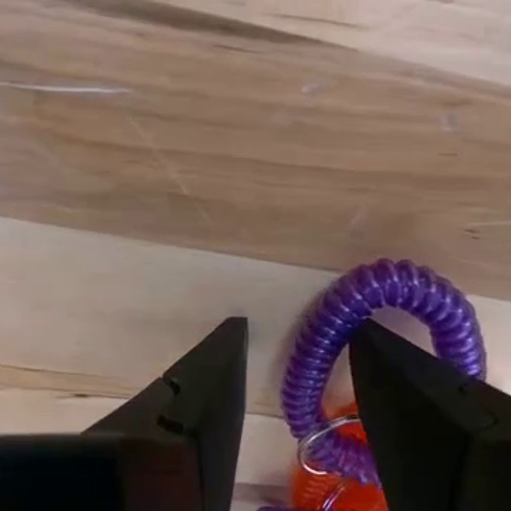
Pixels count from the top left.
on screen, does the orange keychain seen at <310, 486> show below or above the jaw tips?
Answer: below
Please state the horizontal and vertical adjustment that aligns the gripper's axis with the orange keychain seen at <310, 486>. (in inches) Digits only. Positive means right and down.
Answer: (0.2, 2.3)
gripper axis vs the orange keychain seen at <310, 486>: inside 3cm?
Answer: no
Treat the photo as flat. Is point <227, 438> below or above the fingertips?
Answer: below
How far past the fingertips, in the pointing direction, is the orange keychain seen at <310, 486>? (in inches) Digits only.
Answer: 0.4
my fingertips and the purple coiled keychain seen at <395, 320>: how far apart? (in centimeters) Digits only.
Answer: 2.2
